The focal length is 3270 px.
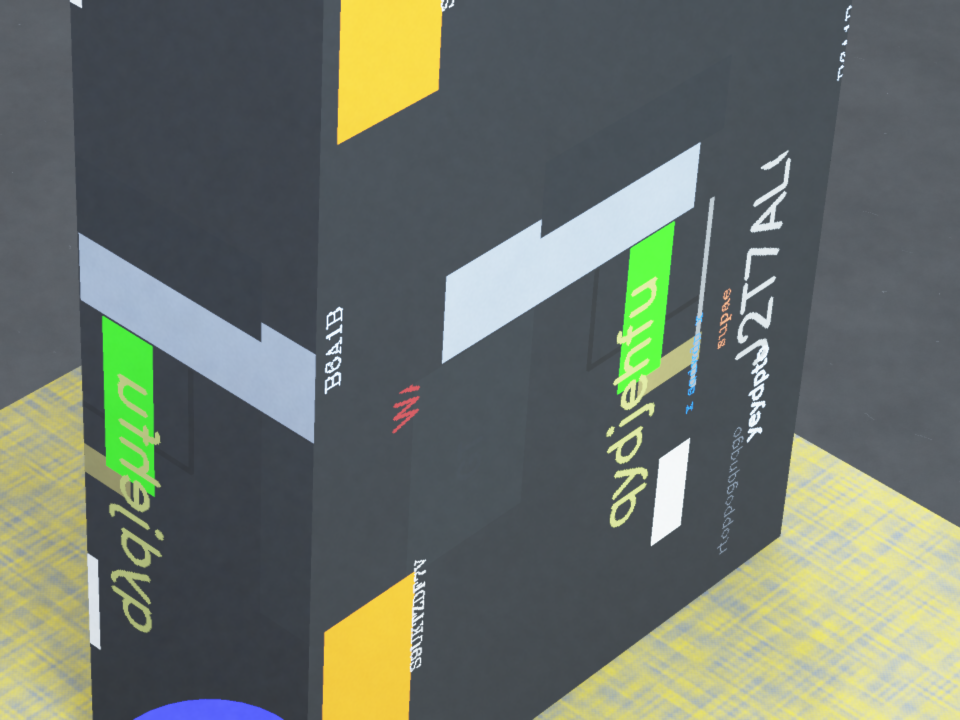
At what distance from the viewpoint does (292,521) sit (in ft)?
1.89

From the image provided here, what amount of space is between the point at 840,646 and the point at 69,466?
0.574ft

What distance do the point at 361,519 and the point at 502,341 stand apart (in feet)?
0.14

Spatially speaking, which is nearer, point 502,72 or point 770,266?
point 502,72

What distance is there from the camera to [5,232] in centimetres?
227.9

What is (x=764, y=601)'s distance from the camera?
0.70m

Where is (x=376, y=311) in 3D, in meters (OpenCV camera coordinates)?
(-0.018, -0.008, 0.558)

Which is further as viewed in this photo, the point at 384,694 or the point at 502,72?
the point at 384,694

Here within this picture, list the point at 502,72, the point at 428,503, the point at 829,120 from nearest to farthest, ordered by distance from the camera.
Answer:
1. the point at 502,72
2. the point at 428,503
3. the point at 829,120

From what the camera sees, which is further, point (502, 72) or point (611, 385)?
point (611, 385)

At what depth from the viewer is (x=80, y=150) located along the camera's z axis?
0.57m

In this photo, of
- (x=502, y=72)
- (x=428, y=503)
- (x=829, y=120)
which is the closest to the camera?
(x=502, y=72)

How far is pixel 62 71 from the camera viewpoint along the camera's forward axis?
245.1cm

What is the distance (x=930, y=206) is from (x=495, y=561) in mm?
1770

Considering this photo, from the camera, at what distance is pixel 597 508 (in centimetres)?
64.9

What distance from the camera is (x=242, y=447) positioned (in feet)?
1.89

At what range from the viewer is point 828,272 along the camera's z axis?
228.8 centimetres

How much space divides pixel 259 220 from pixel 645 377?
0.397 ft

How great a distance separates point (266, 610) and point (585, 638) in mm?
97

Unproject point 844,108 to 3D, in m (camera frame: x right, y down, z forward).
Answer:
(0.274, -0.189, 2.462)

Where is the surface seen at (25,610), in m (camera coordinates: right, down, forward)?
(-0.096, 0.053, 0.688)

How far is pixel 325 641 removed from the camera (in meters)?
0.59

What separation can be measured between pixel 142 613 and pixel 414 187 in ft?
0.39
